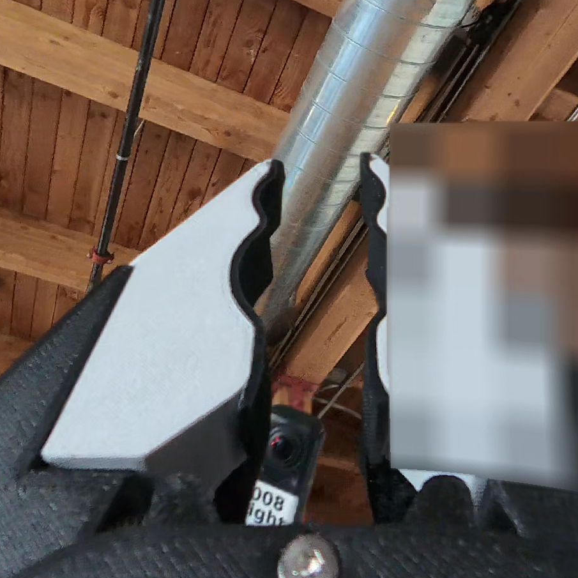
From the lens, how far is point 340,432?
4304 millimetres

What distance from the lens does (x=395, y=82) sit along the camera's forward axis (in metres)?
1.467

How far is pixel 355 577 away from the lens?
0.054 m

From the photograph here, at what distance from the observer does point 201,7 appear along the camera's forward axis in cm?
200.2

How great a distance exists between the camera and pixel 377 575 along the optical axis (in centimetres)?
5.4

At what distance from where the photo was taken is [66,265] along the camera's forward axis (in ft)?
9.345

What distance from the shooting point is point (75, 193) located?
282.2 cm

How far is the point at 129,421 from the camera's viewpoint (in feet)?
0.240

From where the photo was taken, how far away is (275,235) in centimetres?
200.1
